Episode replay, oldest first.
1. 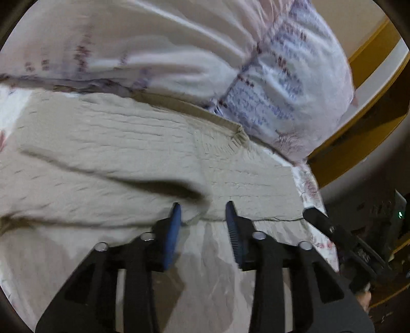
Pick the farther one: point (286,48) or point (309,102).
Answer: point (309,102)
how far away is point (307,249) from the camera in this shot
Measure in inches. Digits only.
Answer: 2.4
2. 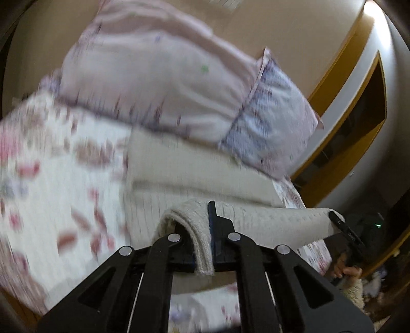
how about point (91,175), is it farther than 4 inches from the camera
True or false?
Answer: True
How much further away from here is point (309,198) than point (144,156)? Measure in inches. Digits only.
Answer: 51.1
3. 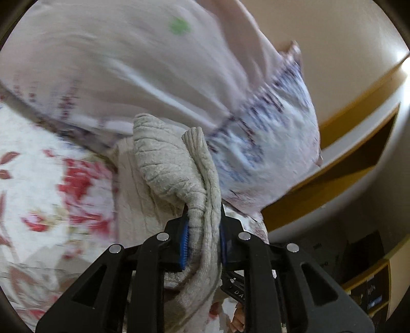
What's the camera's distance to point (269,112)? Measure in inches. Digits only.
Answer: 11.7
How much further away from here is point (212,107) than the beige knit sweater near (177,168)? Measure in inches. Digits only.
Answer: 4.7
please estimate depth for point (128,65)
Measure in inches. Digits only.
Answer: 4.8
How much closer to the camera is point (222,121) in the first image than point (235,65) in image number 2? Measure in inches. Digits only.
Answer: 3.9
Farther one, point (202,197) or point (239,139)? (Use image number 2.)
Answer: point (239,139)
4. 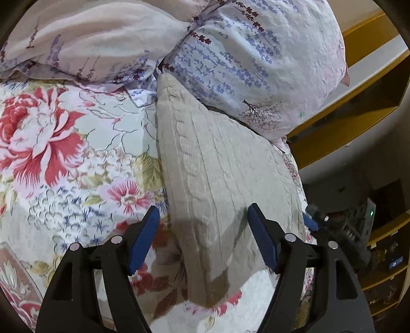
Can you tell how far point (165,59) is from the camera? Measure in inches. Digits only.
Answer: 7.7
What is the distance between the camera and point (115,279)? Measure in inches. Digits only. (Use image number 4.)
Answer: 1.8
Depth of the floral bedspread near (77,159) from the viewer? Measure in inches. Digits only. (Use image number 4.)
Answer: 4.0
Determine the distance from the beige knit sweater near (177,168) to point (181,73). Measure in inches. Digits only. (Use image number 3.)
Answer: 4.6
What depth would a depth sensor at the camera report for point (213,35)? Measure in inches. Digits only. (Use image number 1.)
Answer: 6.3
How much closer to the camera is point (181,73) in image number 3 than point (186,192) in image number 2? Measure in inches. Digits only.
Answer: 5.6
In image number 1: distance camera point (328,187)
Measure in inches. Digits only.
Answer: 54.4
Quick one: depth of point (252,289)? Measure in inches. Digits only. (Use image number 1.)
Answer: 5.5
